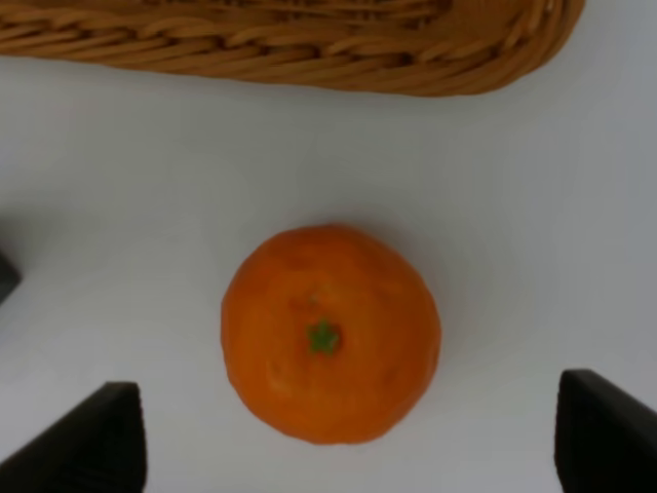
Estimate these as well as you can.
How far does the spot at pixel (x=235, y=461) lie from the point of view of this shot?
around 25.5 centimeters
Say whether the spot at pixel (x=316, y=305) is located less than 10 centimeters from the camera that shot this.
no
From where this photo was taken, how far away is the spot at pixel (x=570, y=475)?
around 11.3 centimeters
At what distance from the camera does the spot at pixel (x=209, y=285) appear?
around 25.6 centimeters
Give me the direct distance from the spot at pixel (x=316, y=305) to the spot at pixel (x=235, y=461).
around 9.3 centimeters
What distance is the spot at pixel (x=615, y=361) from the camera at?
around 25.5 centimeters
